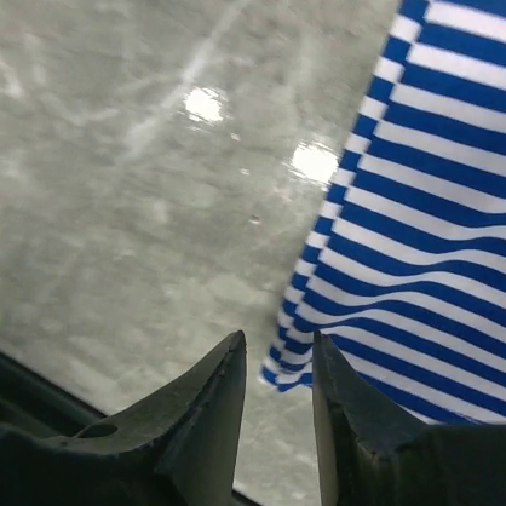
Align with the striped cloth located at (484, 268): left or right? right
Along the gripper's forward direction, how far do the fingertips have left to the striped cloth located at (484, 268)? 0.012 meters
